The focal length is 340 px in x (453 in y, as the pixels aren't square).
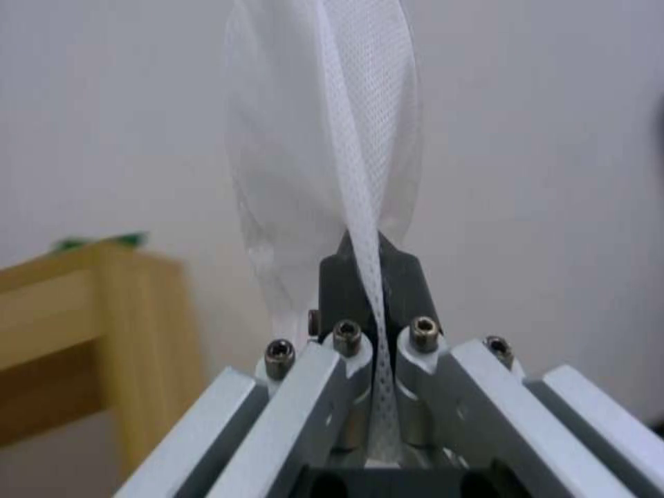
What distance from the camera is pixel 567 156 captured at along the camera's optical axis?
28.93 inches

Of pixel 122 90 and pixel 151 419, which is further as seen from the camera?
pixel 122 90

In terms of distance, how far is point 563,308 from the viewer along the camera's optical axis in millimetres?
741

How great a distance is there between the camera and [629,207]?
0.750 metres

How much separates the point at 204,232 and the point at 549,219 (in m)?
0.726

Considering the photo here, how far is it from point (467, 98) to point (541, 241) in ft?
0.935

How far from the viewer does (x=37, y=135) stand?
60.8cm

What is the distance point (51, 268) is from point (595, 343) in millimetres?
1004

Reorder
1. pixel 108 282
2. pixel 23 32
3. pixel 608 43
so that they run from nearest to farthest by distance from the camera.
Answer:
pixel 108 282 → pixel 23 32 → pixel 608 43

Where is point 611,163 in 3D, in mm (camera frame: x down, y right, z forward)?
(-146, 617, 745)

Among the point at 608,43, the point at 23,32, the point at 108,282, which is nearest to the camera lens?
the point at 108,282

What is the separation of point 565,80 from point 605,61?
0.098m

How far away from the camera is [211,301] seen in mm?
648

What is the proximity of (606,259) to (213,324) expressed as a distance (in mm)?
858

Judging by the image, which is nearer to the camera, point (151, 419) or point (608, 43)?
point (151, 419)

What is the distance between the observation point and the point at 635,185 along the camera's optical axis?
75.0cm

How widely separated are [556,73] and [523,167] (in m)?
0.172

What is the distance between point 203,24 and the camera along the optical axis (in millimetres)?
635

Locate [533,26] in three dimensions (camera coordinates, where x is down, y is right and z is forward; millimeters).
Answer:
(-360, 425, 714)

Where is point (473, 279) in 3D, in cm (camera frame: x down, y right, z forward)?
(4.5, 29.5, 71.2)

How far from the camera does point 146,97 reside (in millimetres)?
636

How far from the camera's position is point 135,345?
0.431 meters
